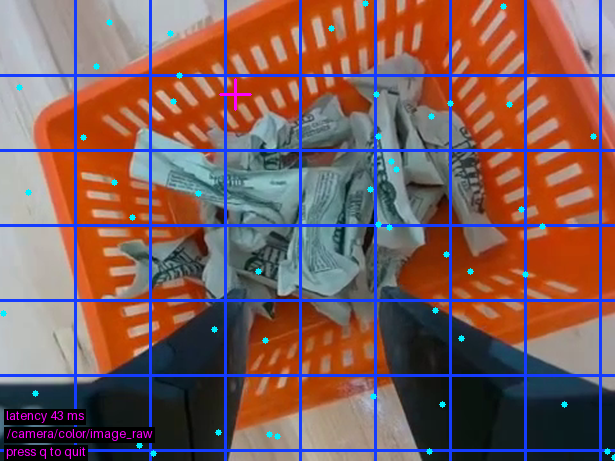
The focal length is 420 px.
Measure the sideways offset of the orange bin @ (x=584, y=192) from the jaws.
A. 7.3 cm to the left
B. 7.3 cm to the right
B. 7.3 cm to the right
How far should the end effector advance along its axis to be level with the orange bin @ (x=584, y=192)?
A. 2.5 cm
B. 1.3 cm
B. 1.3 cm
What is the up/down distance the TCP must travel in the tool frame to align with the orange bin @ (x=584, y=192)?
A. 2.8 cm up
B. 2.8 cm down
A. 2.8 cm up
